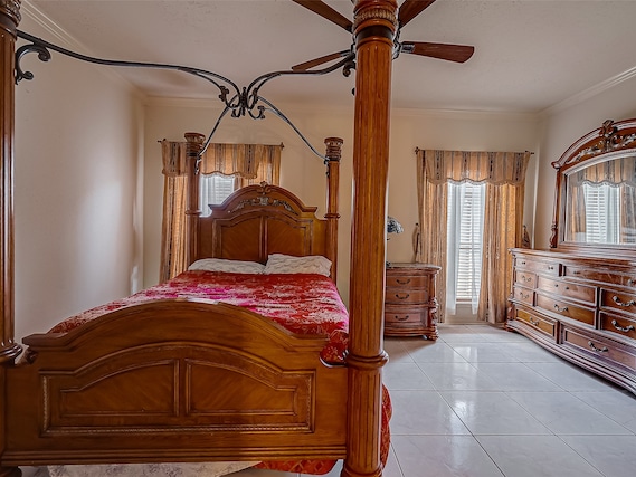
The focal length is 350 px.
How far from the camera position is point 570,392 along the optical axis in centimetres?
271

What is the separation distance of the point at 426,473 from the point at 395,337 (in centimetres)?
227

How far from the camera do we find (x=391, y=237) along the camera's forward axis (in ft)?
14.8

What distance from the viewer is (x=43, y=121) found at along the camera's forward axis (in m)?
2.63

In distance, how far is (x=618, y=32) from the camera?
2625mm

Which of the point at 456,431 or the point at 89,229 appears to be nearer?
the point at 456,431

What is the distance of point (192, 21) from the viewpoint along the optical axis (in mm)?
2615

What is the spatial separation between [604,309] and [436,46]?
8.48 feet

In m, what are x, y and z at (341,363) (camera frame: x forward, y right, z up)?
(1.37, 0.09, -0.50)

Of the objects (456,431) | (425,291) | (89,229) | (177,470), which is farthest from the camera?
(425,291)

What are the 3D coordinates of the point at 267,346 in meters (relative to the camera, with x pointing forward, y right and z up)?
(1.36, -0.20, -0.42)

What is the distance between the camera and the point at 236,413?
1.36m

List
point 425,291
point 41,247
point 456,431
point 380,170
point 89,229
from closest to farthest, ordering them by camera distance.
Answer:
1. point 380,170
2. point 456,431
3. point 41,247
4. point 89,229
5. point 425,291

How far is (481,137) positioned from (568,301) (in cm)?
228

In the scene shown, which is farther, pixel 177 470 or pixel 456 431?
pixel 456 431

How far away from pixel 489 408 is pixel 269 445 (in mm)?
1834

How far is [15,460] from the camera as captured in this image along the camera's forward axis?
1250 mm

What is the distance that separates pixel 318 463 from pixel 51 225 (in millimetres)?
2675

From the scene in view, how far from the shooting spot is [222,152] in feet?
13.7

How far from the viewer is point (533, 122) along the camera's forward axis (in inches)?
179

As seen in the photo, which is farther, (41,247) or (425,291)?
(425,291)

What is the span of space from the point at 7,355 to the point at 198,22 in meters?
2.49

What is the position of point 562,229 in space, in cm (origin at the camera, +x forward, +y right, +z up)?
(394, 280, 10)
